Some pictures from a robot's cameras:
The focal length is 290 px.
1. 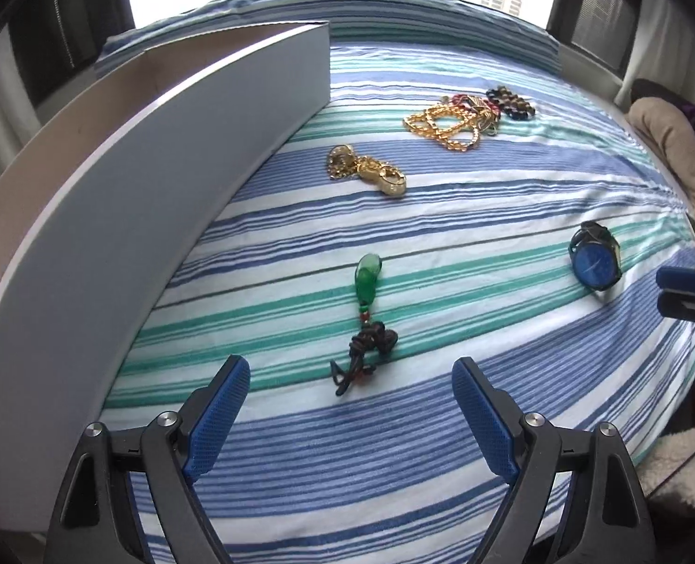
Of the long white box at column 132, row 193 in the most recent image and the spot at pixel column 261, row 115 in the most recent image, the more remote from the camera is the spot at pixel column 261, row 115 in the most recent image.
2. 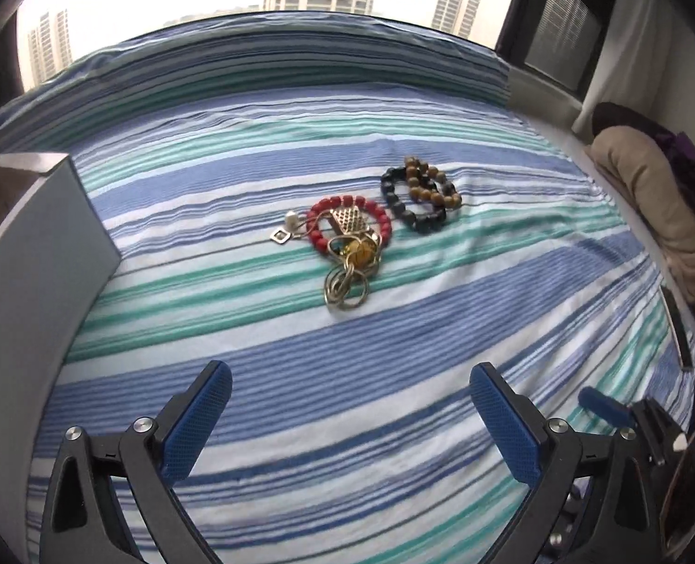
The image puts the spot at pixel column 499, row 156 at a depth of thirty-four centimetres.
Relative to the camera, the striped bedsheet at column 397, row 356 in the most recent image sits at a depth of sixteen centimetres.
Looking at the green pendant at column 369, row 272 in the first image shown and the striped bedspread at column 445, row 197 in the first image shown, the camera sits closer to the green pendant.
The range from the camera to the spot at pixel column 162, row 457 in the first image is five centimetres.
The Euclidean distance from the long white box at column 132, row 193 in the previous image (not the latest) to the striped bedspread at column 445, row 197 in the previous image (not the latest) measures twenty centimetres.
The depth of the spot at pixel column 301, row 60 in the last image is thirty-six centimetres.
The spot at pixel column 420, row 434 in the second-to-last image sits twelve centimetres from the camera.
